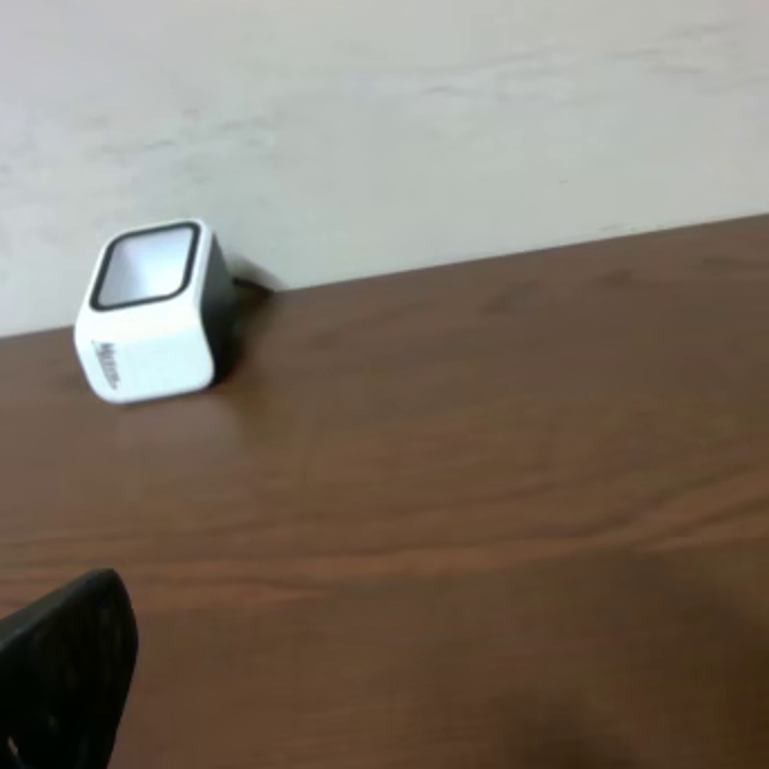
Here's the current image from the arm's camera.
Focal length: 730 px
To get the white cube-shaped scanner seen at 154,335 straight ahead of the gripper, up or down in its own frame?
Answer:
To aim directly at the white cube-shaped scanner seen at 154,335, the end effector must shift, in its own frame, down.
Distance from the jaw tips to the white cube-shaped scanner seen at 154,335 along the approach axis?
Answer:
In the pointing direction, the distance still to close between the jaws and the white cube-shaped scanner seen at 154,335 is 359 millimeters.
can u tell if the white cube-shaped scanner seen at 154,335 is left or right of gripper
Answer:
For alignment with the white cube-shaped scanner seen at 154,335, the direction of travel is left.
